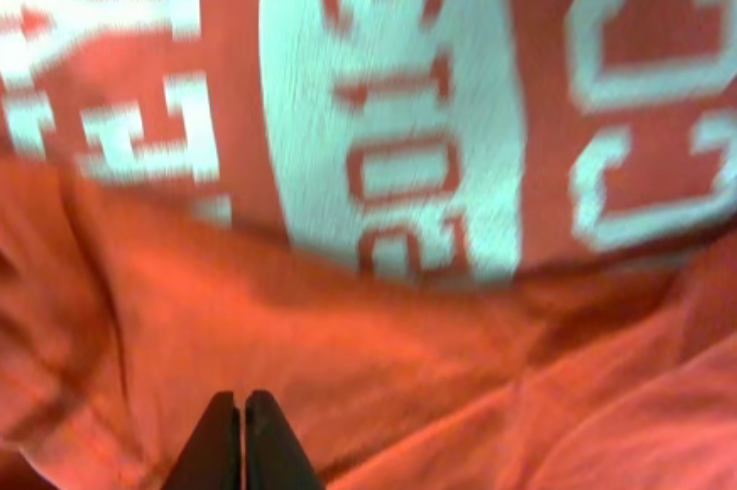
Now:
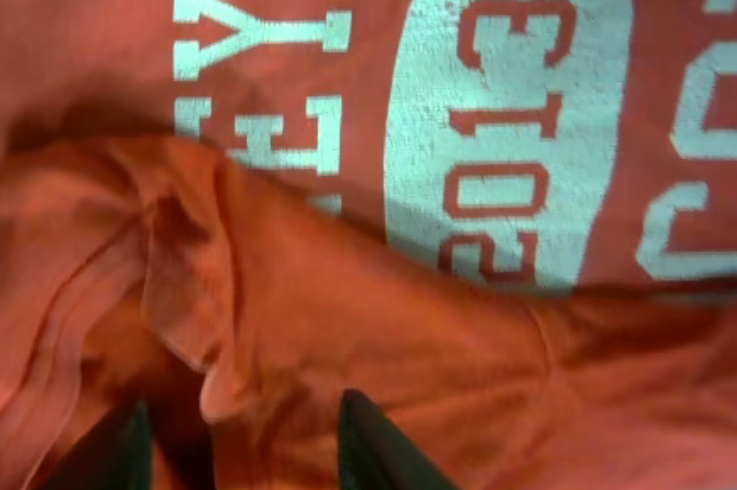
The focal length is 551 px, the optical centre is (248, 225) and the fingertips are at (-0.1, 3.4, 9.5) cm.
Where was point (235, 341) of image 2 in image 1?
[123, 408]
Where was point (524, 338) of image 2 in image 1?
[478, 339]
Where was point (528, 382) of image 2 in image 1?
[498, 393]
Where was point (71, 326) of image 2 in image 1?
out of view
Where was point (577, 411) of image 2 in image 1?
[562, 418]
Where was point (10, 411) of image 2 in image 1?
out of view
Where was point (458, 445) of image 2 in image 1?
out of view
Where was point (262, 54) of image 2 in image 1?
[104, 42]
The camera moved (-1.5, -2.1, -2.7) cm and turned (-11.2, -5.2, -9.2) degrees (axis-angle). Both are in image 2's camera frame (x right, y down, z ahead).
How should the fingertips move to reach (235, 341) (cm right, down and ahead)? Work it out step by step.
In image 1: (123, 408)
Lens distortion: small
Corrected for the turn = (123, 408) rotated by (11.2, 5.2, 9.2) degrees = (161, 276)
Parallax in x = 161 - 235 = -74 px
Pixels from centre = 161 - 248 = -87 px
Depth = (focal length * move right - pixels from centre * move ahead) / parallax = (551 * (-1.5) - (-87) * (-2.7)) / (-74) = (-826.5 - 234.9) / (-74) = -1061.4 / (-74) = 14.3 cm
Right of the camera = (x - centre x) * depth / focal length = (235 - 248) * 14.3 / 551 = -0.3 cm
Down from the camera = (y - centre y) * depth / focal length = (341 - 225) * 14.3 / 551 = 3.0 cm
Offset = (right, down, depth) - fingertips = (-0.3, 3.0, 14.3) - (-0.1, 3.4, 9.5) = (-0.2, -0.4, 4.8) cm
Between the fingers? no
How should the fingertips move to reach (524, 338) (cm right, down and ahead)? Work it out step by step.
In image 1: (478, 339)
Lens distortion: small
Corrected for the turn = (478, 339) rotated by (11.2, 5.2, 9.2) degrees = (518, 272)
Parallax in y = 272 - 338 = -66 px
Pixels from centre = 272 - 225 = 47 px
Depth = (focal length * move down - pixels from centre * move ahead) / parallax = (551 * (-2.1) - 47 * (-2.7)) / (-66) = (-1157.1 - (-126.9)) / (-66) = -1030.2 / (-66) = 15.6 cm
Right of the camera = (x - centre x) * depth / focal length = (524 - 248) * 15.6 / 551 = 7.8 cm
Down from the camera = (y - centre y) * depth / focal length = (338 - 225) * 15.6 / 551 = 3.2 cm
Offset = (right, down, depth) - fingertips = (7.8, 3.2, 15.6) - (-0.1, 3.4, 9.5) = (7.9, -0.2, 6.1) cm
Between the fingers? no
